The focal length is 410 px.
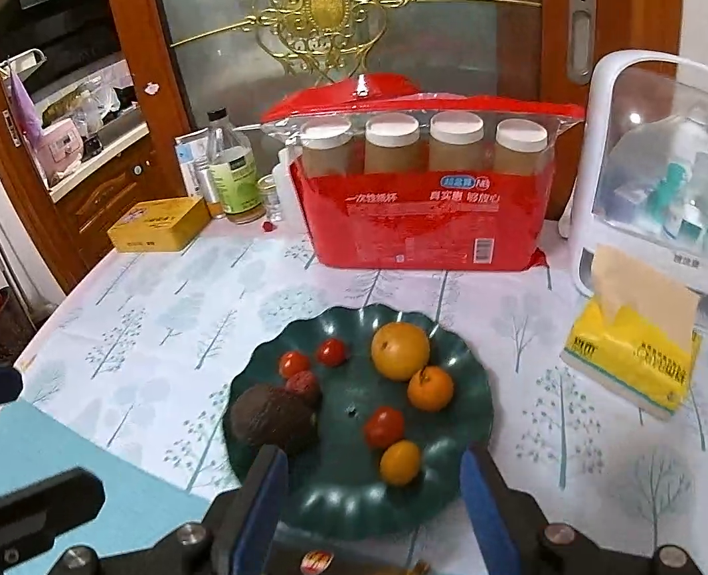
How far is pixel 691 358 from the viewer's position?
280 millimetres

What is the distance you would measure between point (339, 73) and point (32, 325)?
1512 mm

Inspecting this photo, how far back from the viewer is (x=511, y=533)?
0.070 meters

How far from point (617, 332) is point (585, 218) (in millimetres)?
126

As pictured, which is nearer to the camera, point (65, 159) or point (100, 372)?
point (100, 372)

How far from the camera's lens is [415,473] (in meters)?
0.283

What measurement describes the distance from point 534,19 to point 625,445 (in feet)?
1.720

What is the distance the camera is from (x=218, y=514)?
82mm

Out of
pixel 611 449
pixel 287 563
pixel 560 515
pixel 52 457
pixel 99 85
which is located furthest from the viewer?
pixel 99 85

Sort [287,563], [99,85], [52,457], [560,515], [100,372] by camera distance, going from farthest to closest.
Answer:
1. [99,85]
2. [100,372]
3. [52,457]
4. [560,515]
5. [287,563]

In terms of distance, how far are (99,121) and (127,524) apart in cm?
165.9

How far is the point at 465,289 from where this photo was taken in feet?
1.525

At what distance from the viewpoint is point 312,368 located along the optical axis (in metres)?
0.395

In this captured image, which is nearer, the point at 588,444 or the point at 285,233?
the point at 588,444

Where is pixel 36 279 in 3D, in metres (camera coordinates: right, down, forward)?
(-1.247, -0.089, 1.243)

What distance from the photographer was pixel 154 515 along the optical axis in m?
0.296

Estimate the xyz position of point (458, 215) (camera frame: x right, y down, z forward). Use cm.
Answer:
(11.1, -8.0, 42.5)

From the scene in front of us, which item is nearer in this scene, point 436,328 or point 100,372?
point 436,328

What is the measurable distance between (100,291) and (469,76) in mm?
671

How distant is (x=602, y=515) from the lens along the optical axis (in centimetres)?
24.2

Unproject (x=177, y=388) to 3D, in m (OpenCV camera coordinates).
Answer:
(-0.197, 0.106, 0.408)

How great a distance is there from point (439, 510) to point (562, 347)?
0.734 ft

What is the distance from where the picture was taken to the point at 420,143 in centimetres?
39.1
